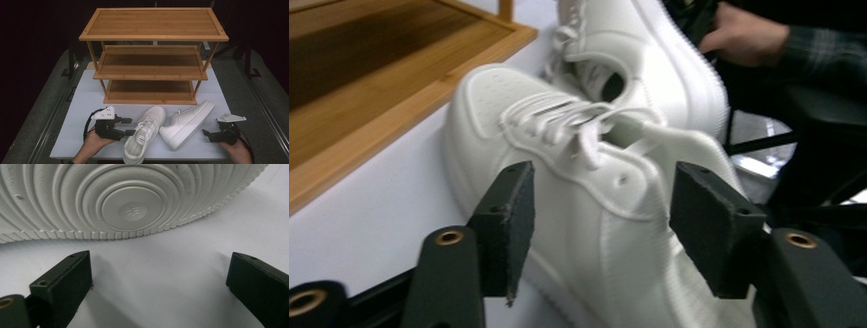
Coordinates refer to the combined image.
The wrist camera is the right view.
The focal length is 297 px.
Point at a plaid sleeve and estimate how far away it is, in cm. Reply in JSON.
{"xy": [822, 52], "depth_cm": 37.5}
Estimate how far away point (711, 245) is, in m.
0.080
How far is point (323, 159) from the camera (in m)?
0.198
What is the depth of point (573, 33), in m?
0.274
